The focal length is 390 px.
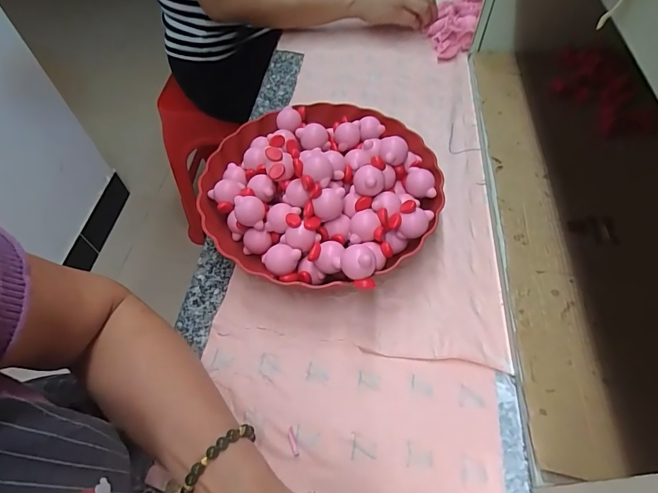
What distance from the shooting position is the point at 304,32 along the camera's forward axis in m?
0.677

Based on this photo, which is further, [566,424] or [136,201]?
[136,201]

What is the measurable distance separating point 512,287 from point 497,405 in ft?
0.355

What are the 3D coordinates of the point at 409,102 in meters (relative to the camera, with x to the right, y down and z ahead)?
(0.114, -0.206, 0.552)

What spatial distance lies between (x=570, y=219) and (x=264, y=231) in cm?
32.0

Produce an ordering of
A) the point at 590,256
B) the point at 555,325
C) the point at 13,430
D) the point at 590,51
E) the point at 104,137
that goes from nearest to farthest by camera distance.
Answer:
the point at 13,430 → the point at 555,325 → the point at 590,256 → the point at 590,51 → the point at 104,137

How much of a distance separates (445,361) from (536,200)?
213mm

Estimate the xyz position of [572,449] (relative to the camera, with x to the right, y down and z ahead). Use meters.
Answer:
(0.176, 0.147, 0.289)

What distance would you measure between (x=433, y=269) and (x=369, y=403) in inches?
5.81

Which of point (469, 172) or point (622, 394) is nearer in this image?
point (622, 394)

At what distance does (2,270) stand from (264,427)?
0.211 m

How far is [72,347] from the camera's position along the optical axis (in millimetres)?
279

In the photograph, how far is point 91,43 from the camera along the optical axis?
1.167 metres

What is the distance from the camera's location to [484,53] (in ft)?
1.956

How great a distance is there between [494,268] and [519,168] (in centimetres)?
14.2

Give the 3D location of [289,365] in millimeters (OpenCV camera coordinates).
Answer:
(-35, 105, 344)

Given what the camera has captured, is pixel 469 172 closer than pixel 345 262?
No

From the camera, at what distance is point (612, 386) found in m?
0.316

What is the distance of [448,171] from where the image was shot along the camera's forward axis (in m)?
0.469

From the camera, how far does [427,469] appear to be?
29.8 centimetres

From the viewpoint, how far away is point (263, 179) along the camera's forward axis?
1.294 feet

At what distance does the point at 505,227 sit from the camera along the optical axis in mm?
410

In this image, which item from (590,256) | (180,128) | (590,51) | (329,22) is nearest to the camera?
(590,256)
